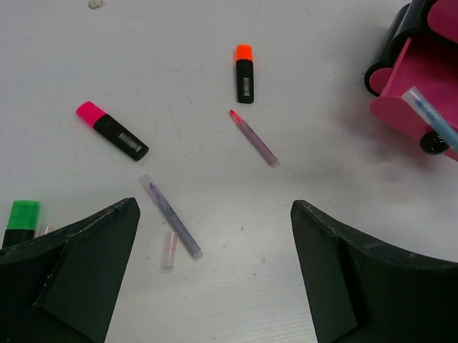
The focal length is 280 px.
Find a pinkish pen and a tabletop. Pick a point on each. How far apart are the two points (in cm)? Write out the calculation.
Pinkish pen: at (254, 138), depth ≈ 39.3 cm
Tabletop: at (179, 43), depth ≈ 45.0 cm
Offset across the image ≈ 19.7 cm
Depth offset = 45.0 − 39.3 = 5.7 cm
Total distance = √(offset across the image² + depth offset²) = √(19.7² + 5.7²) = 20.5 cm
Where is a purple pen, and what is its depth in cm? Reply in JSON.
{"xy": [179, 224], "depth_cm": 33.2}
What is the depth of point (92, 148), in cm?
35.7
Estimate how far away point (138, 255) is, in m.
0.316
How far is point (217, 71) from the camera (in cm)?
43.9
